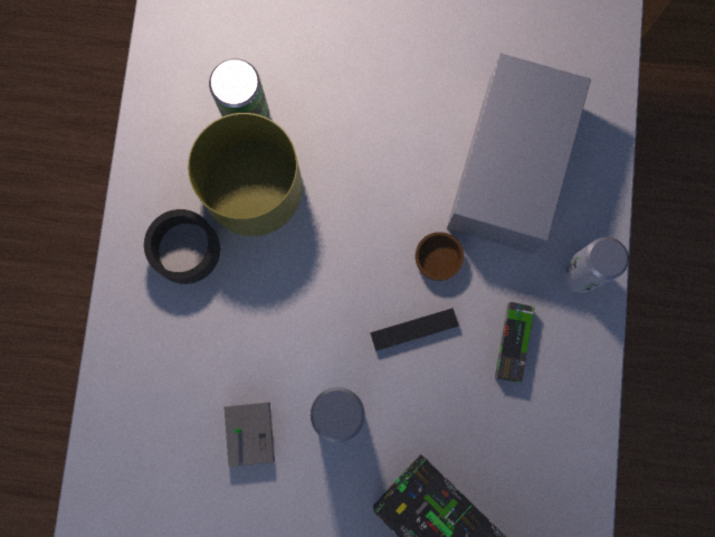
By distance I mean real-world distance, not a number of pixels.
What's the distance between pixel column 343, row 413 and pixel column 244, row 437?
170 mm
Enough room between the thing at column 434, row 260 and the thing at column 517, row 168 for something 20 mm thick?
No
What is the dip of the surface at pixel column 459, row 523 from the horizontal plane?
0 deg
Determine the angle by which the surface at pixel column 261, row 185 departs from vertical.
90 deg
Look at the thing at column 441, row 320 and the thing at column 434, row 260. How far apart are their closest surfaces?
39 mm
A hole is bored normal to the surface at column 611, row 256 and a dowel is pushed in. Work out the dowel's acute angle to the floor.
90 deg
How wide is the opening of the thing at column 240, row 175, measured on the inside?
136 mm
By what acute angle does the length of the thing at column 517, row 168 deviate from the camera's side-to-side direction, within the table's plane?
73 deg
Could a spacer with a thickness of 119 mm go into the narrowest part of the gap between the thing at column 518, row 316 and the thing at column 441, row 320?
No
